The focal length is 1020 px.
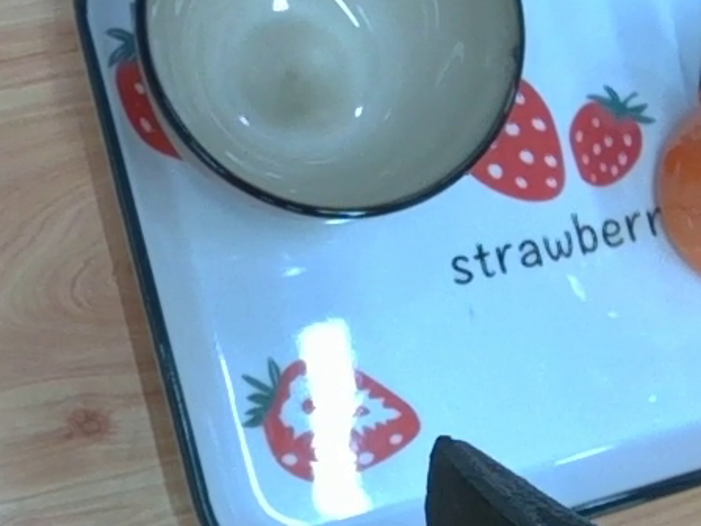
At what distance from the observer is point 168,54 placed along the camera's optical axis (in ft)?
1.086

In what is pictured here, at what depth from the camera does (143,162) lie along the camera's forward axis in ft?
1.222

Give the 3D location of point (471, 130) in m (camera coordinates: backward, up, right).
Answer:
(-0.354, 0.044, 0.039)

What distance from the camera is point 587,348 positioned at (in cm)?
42.3

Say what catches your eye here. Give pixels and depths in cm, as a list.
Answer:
- bowl [332, 21]: 39.3 cm

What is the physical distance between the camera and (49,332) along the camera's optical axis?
361 millimetres

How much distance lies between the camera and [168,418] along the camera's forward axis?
0.370 metres

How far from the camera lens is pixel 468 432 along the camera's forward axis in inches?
15.81

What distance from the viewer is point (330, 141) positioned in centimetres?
38.6

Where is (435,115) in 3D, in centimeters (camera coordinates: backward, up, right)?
(-36.9, 5.1, 2.8)

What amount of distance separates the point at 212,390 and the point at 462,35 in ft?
0.505

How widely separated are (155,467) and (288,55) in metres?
0.162

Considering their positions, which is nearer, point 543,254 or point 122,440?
point 122,440

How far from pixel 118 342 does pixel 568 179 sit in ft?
0.637

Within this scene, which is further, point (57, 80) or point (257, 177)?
point (57, 80)

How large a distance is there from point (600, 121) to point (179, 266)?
18.7cm

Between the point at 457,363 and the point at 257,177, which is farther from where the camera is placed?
the point at 457,363

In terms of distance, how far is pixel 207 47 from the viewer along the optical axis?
369mm
